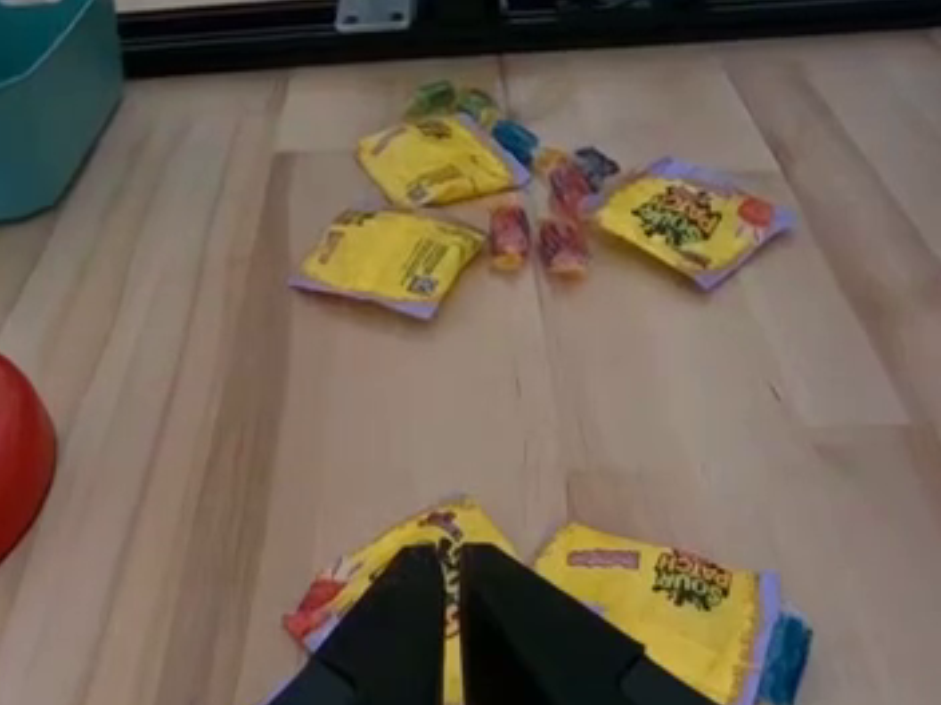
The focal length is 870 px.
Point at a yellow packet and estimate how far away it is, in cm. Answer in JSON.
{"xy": [434, 161], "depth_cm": 47.1}
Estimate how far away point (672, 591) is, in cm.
26.9
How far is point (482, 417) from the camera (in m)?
0.348
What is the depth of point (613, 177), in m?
0.446
